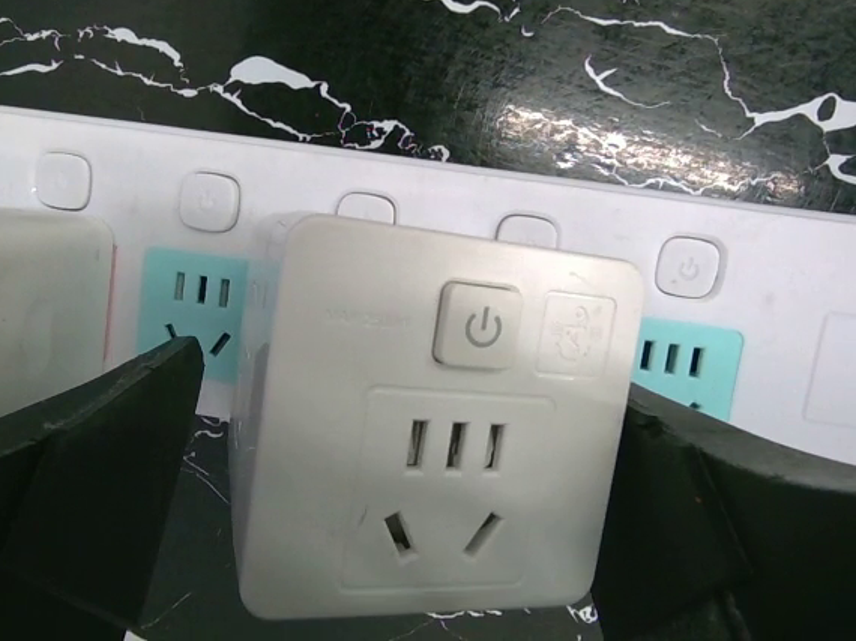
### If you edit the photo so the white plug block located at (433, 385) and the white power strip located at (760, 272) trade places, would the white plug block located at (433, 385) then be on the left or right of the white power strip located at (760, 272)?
right

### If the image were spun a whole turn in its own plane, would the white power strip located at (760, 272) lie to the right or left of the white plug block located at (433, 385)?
right

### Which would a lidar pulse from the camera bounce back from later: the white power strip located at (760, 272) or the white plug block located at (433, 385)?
the white power strip

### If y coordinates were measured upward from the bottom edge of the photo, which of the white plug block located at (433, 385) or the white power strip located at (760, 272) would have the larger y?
the white power strip

